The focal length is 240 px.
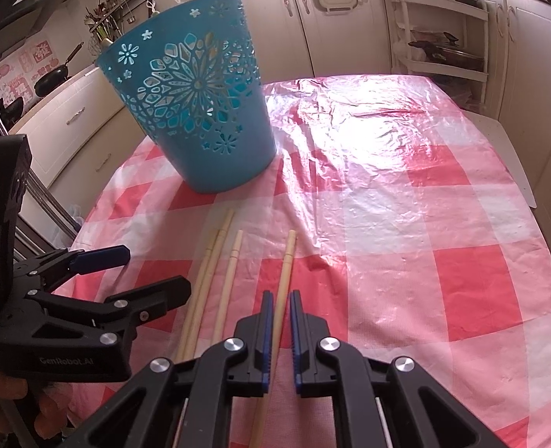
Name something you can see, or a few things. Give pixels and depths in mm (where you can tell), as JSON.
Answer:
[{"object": "basket", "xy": [201, 116], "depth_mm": 159}, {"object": "cloth", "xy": [399, 213], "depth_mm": 152}, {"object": "white shelf rack", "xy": [438, 39]}]

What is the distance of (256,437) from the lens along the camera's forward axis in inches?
3.34

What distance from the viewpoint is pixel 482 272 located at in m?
0.11

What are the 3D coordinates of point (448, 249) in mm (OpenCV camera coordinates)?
(111, 14, 124)

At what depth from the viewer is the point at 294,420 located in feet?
0.29

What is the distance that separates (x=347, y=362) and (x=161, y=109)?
0.18 m

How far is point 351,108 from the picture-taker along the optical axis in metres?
0.26

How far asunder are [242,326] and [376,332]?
7.0cm

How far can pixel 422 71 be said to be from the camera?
64.8 cm

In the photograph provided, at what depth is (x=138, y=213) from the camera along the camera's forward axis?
0.797ft

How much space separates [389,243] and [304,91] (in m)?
0.29

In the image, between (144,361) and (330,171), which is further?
(330,171)

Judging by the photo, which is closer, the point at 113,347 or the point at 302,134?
the point at 113,347

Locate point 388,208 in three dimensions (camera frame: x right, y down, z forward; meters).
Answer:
(0.081, -0.012, 0.158)

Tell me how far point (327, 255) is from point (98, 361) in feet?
0.45

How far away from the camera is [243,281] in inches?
6.03

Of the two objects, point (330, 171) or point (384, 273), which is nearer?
point (384, 273)

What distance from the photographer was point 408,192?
6.40 inches
